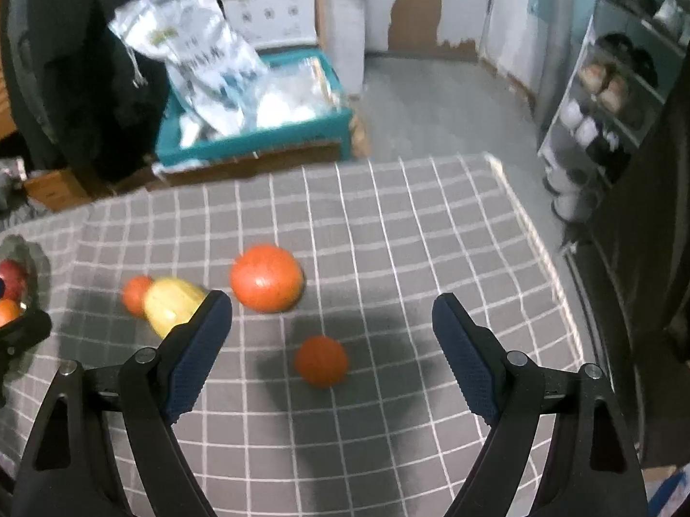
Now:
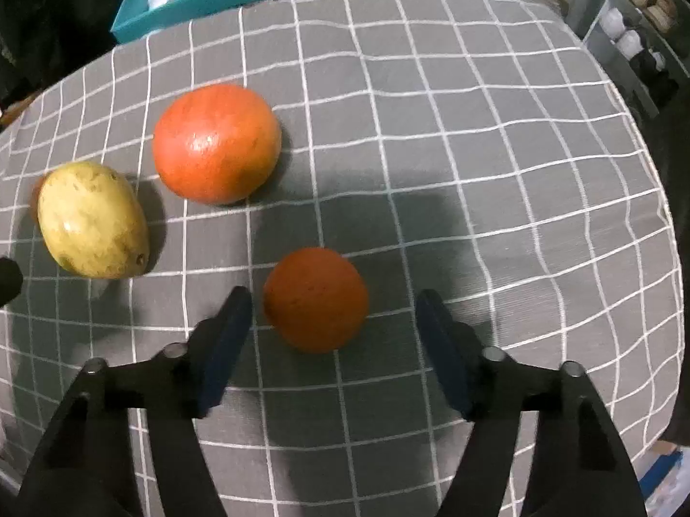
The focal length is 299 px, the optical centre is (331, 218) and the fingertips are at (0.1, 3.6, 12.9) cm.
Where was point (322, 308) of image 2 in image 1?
[326, 364]
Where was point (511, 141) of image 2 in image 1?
[436, 272]
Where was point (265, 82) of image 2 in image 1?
[288, 236]
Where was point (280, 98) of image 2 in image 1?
[298, 248]
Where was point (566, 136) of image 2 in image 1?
[476, 263]
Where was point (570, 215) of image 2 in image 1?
[473, 312]
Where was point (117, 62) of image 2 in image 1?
[180, 200]
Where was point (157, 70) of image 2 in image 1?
[213, 215]
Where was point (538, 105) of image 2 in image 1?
[460, 244]
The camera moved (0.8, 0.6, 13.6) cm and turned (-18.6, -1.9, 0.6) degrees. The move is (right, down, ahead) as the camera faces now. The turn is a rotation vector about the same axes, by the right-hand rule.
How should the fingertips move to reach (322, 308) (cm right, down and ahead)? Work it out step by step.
Same point in image 1: (326, 364)
Lens distortion: too large to triangulate
Depth: about 10.8 cm
Right of the camera = (x - centre x) * depth / focal length = (322 - 331) * 10.8 / 299 = -0.3 cm
Down from the camera = (y - centre y) * depth / focal length = (308 - 218) * 10.8 / 299 = 3.3 cm
Offset = (right, down, depth) - fingertips = (-0.3, 3.3, 10.8) - (0.1, 3.6, 12.9) = (-0.4, -0.3, -2.1) cm
Between the fingers? yes
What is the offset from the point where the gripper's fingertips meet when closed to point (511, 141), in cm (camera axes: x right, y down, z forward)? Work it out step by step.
Same point in image 1: (436, 272)
Lens distortion: too large to triangulate
Depth: about 15.6 cm
Right of the camera: about 11.1 cm
Down from the camera: about -4.8 cm
Offset = (right, down, depth) - fingertips = (11.1, -4.8, 15.6) - (0.1, 3.6, 12.9) = (11.0, -8.4, 2.7) cm
Between the fingers? no
